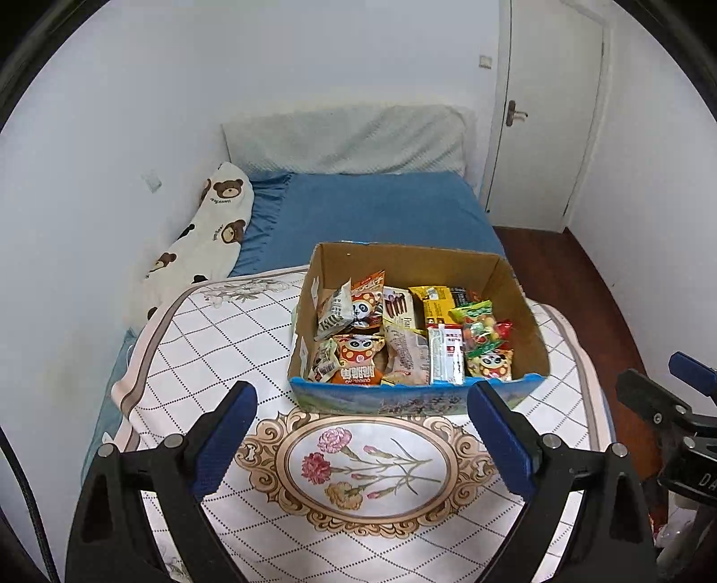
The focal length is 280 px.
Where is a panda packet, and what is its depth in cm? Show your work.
Position in the image: (367, 294)
Edges: (352, 302), (382, 302)
Apparent size = 382 - 352 = 30 px
Actual size: about 5.0 cm
Distance = focal length * actual size / apparent size = 280 * 5.0 / 30 = 46.7 cm
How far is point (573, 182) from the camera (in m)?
1.52
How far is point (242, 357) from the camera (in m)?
0.41
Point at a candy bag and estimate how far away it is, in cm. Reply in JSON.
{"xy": [334, 312], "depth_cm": 40.9}
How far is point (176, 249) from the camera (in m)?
1.01
